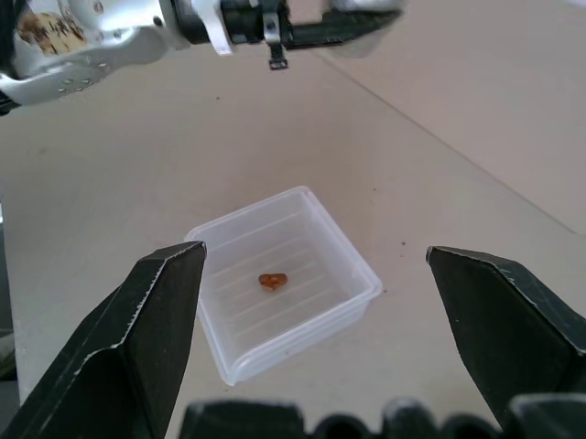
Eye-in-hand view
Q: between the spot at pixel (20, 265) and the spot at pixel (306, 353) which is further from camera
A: The spot at pixel (20, 265)
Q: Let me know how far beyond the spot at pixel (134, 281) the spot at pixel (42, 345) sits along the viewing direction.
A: 17.9 cm
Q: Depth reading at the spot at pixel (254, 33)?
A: 23.6 cm
